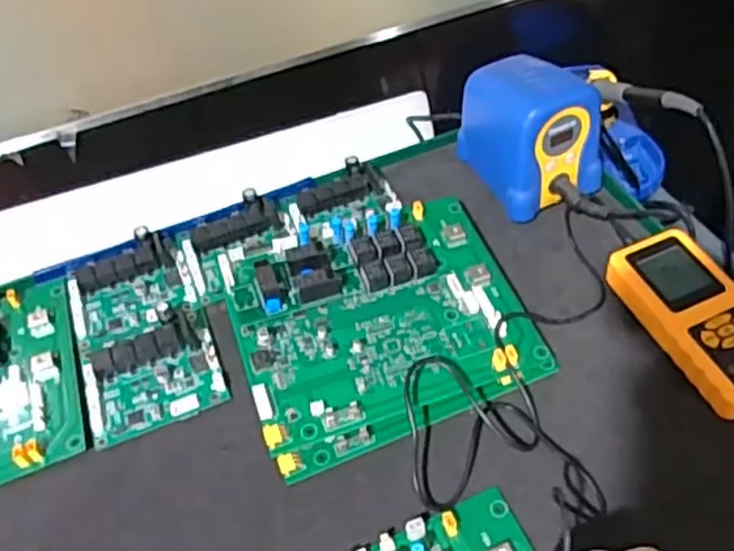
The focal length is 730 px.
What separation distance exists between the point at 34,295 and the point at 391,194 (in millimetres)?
307

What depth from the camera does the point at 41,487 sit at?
1.685 ft

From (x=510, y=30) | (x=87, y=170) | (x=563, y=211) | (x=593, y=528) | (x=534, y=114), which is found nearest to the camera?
(x=593, y=528)

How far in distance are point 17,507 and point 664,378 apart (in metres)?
0.444

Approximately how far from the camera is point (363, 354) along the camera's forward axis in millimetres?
515

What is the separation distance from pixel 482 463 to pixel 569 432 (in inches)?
2.52

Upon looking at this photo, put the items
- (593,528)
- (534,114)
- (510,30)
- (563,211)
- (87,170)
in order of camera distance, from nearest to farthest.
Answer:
(593,528), (534,114), (563,211), (87,170), (510,30)

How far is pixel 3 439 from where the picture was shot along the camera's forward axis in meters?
0.532

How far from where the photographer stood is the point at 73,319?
0.596 metres

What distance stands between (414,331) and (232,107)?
52.3 centimetres

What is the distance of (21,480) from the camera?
51.7cm

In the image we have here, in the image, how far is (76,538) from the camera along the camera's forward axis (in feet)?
1.605

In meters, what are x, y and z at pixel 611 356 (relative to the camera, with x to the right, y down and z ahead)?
(0.177, 0.059, 0.520)

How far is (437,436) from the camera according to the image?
1.624ft

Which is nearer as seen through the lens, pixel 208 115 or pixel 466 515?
pixel 466 515

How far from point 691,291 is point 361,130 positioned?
0.671 metres

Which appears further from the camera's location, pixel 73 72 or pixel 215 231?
pixel 73 72

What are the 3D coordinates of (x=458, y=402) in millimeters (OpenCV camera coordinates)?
(63, 87, 504)

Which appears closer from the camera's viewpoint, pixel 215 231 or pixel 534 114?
pixel 534 114

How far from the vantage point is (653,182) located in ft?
2.190

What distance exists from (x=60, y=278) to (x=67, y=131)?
1.094ft

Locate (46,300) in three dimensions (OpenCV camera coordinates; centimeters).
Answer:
(-25.7, 1.9, 61.1)

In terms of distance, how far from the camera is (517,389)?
0.503m
